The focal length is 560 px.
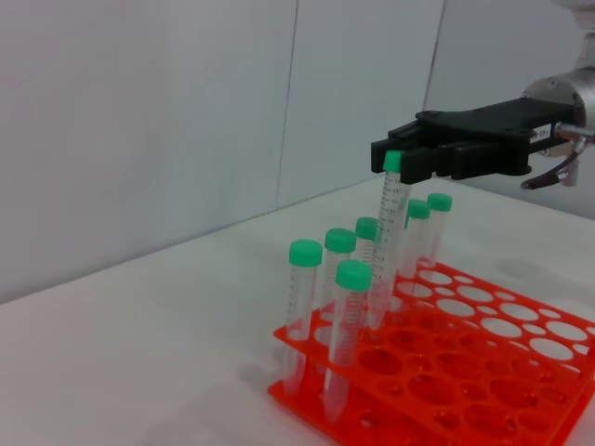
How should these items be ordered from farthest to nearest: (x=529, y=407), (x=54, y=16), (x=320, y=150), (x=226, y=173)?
1. (x=320, y=150)
2. (x=226, y=173)
3. (x=54, y=16)
4. (x=529, y=407)

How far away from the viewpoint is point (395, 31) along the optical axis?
0.828 m

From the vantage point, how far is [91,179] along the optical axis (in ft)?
1.661

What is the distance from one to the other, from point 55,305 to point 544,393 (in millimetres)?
376

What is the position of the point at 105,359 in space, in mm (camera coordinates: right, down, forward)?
(-136, 98, 417)

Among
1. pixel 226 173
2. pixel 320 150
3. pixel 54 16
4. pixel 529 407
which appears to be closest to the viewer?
pixel 529 407

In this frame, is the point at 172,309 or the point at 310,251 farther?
the point at 172,309

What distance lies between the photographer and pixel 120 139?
0.516 m

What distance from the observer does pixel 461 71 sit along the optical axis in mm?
931

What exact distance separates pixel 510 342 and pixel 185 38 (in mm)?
386

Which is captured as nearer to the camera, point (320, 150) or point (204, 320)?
point (204, 320)

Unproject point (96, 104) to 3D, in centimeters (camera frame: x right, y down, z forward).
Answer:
(-16.6, -10.3, 48.6)

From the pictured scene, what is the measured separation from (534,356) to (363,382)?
129mm

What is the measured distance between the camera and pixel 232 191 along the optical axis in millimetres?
661

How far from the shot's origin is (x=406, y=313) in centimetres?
42.4

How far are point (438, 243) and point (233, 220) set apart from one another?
0.269m

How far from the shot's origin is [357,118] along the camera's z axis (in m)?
0.825

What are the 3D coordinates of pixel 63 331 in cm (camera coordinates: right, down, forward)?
(-17.6, 8.2, 44.3)

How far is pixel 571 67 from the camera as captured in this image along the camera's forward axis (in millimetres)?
839

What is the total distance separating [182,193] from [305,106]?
0.701 ft

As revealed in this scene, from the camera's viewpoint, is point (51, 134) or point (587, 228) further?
point (587, 228)

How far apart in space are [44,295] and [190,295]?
122mm

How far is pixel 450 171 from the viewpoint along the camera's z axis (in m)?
0.361
